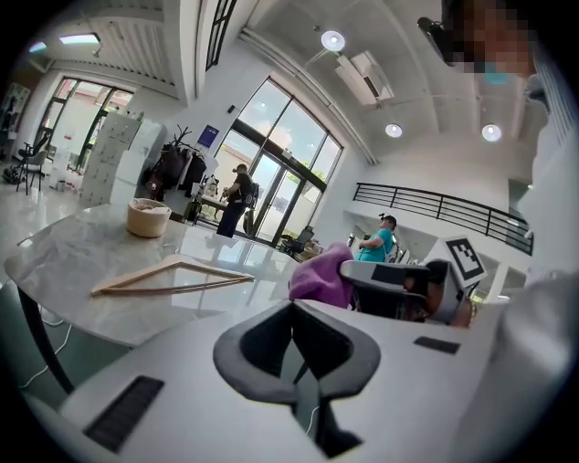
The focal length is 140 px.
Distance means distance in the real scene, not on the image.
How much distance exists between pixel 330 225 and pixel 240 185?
11.706ft

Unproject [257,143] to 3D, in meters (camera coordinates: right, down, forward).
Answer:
(-0.822, -2.247, 3.127)

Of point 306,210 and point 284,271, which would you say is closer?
point 284,271

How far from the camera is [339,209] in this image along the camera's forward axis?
4.841 meters

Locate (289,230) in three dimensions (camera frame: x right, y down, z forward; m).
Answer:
(-0.016, -0.029, 4.329)

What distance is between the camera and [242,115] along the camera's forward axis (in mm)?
2713

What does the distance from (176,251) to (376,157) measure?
657.2 centimetres

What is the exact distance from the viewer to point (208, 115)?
2.133 m

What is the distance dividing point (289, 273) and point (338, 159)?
5.115 meters

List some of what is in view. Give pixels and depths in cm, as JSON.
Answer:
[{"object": "small blue sign", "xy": [211, 136], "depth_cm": 234.1}]

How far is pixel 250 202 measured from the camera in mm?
2062

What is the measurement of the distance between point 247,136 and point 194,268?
12.074 ft

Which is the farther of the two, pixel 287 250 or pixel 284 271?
pixel 287 250

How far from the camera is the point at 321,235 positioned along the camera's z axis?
15.304ft

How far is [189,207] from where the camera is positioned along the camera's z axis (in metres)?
2.437

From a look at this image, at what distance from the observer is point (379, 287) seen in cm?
13.8

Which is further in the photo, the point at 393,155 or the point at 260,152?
the point at 393,155

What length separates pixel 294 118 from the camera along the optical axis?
3.410 m
